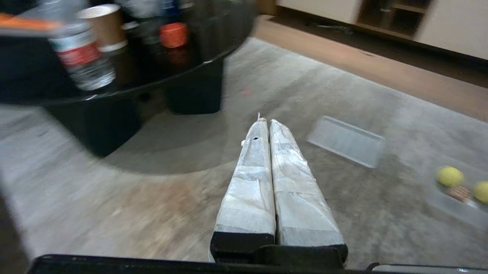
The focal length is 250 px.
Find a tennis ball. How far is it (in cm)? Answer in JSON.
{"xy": [450, 178], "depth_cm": 82.1}
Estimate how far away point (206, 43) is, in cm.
69.7
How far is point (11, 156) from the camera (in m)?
1.012
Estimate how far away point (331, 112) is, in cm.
115.0
